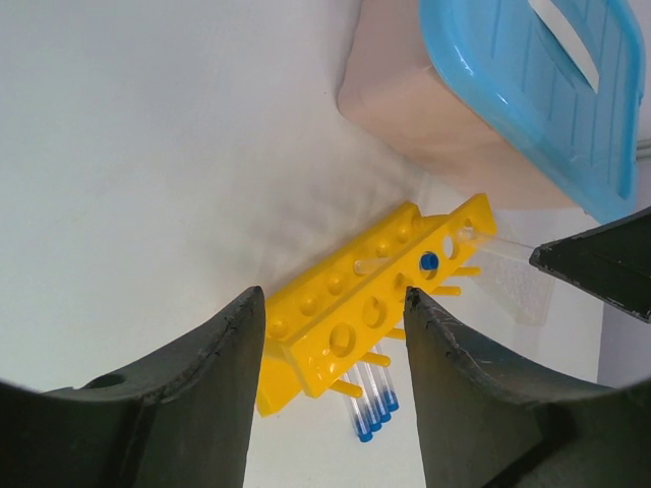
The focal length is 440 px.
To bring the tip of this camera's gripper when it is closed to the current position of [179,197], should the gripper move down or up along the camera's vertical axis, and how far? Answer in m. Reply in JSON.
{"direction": "up", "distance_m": 0.050}

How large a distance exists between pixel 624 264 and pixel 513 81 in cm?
13.8

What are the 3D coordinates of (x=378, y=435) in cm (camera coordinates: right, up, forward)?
(5.1, -18.1, 40.8)

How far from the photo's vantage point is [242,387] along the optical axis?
0.358 ft

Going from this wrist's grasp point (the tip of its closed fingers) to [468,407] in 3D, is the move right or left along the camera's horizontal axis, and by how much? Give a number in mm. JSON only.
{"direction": "right", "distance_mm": 21}

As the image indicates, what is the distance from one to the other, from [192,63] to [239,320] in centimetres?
26.4

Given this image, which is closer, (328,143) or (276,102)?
(276,102)

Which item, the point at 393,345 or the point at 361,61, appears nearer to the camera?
the point at 361,61

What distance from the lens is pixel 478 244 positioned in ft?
1.10

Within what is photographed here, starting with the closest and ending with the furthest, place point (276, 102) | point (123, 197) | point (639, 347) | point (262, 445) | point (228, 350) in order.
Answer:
point (228, 350)
point (123, 197)
point (262, 445)
point (276, 102)
point (639, 347)

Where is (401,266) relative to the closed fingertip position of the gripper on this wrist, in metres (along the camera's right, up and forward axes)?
(0.051, 0.002, 0.159)

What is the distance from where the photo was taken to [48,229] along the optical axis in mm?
258

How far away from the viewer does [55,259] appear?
0.851 feet

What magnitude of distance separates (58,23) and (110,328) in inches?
7.40

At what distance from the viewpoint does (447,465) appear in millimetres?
88

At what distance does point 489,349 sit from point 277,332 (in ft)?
0.84

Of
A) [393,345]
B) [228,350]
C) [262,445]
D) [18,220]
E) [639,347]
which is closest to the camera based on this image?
[228,350]

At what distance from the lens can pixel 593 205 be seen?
1.256ft

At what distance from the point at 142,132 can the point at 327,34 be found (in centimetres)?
19.6

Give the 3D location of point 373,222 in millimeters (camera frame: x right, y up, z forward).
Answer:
(47, 21, 419)

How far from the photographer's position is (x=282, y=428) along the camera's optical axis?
0.35 m

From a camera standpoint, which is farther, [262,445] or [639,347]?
[639,347]

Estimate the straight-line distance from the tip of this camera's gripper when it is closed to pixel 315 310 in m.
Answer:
0.21

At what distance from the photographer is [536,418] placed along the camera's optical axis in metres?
0.05

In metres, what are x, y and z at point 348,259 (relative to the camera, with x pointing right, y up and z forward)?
(0.020, -0.014, 0.378)

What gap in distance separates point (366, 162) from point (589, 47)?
22.9 cm

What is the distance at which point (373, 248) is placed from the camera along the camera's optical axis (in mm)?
399
